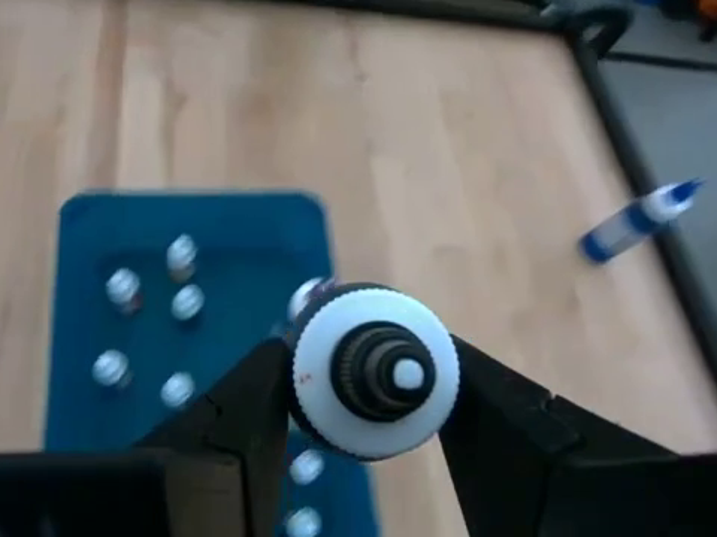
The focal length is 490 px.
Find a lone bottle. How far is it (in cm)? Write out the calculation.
Position in the image: (635, 221)
Endpoints: (630, 202), (652, 232)
Apparent size = √((652 - 630)² + (232 - 202)²) = 37 px
True size ≈ 3.2 cm
Depth = focal length · true size / apparent size = 490 · 3.2 / 37 = 42.4 cm
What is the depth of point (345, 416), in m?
0.079
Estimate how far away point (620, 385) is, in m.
0.429
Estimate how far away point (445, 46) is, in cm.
57.6
